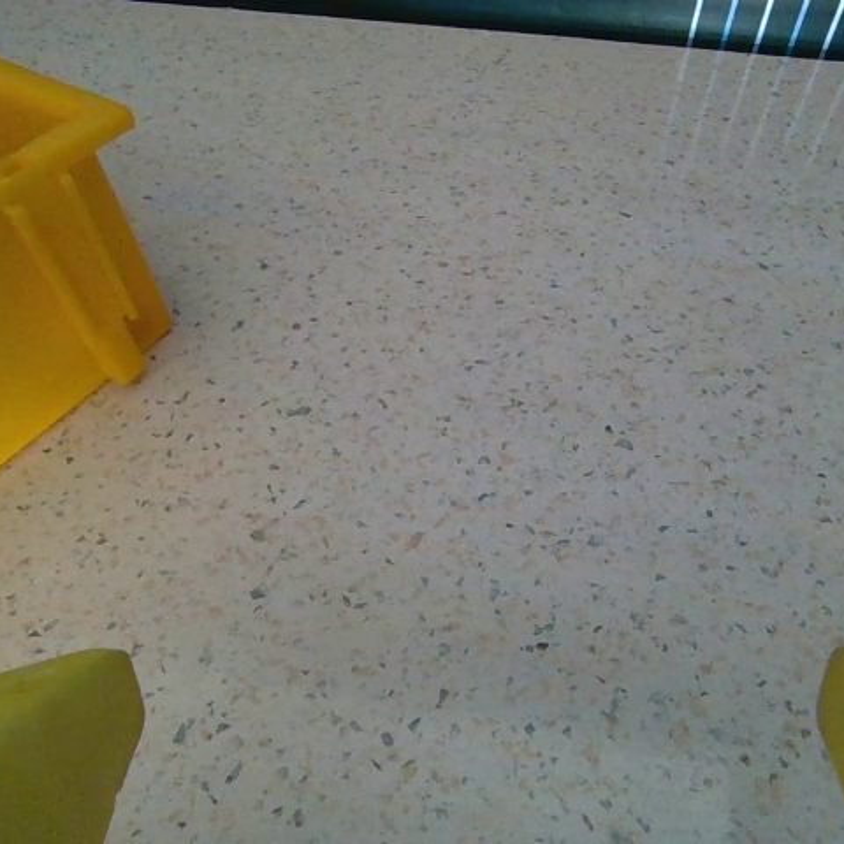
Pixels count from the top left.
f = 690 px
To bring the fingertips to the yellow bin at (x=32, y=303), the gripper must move 4.6 in to the left, 0.9 in up and 4.3 in forward.
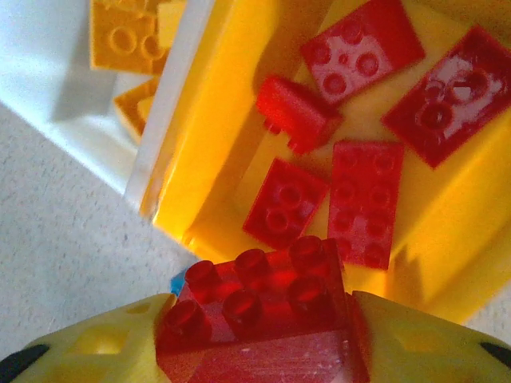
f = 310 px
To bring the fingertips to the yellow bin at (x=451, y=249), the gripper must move 2.8 in to the right, 0.1 in up and 1.1 in forward.
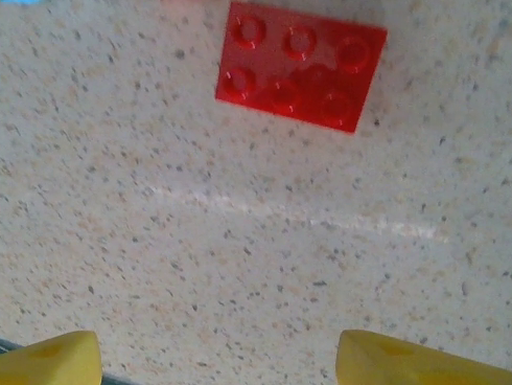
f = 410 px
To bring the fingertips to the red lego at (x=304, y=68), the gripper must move 1.0 in to the right, 2.1 in up and 2.4 in forward.
